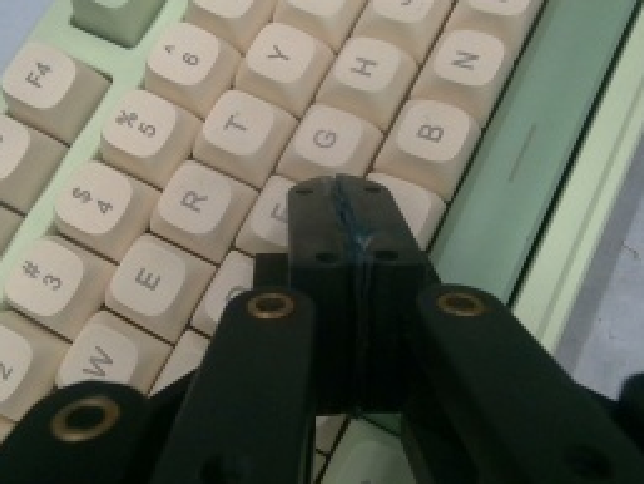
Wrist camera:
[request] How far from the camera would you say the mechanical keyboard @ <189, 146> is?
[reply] 119 millimeters
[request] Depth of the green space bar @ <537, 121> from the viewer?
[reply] 111 millimeters
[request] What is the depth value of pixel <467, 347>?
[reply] 68 millimeters
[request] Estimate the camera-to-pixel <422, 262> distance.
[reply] 81 millimeters
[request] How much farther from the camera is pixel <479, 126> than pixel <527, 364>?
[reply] 51 millimeters
